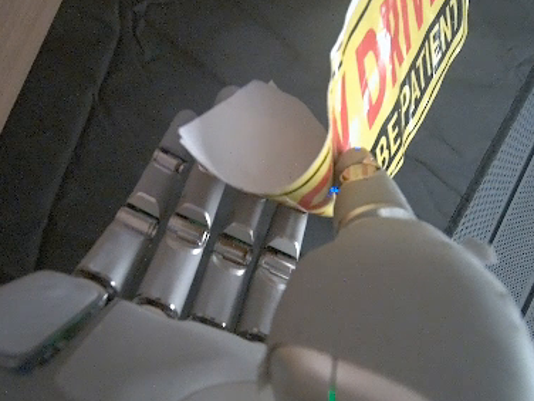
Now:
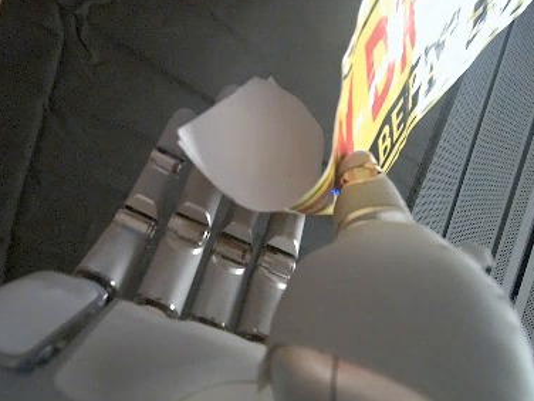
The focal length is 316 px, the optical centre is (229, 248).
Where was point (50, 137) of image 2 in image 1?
[96, 127]
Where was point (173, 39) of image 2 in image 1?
[225, 42]
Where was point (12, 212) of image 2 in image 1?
[52, 196]
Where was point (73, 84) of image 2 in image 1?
[123, 78]
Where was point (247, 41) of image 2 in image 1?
[298, 51]
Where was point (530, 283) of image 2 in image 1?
out of view
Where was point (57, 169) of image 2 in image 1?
[99, 160]
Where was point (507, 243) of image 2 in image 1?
out of view
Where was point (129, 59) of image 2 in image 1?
[180, 58]
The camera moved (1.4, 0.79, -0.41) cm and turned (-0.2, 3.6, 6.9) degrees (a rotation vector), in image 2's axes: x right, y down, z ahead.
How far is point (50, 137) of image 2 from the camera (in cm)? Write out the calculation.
In image 1: (96, 127)
Lens distortion: small, but non-square pixels can throw off triangulation
Estimated depth ≈ 43.8 cm
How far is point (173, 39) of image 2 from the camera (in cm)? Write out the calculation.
In image 1: (225, 42)
Lens distortion: small, but non-square pixels can throw off triangulation
Estimated depth ≈ 48.1 cm
